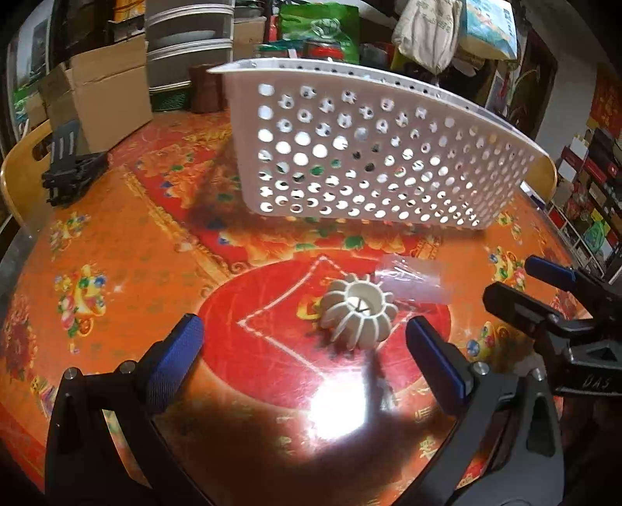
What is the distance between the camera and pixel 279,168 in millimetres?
177
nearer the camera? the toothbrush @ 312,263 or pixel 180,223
No toothbrush in this image.
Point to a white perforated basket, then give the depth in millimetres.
389,164, 171 mm
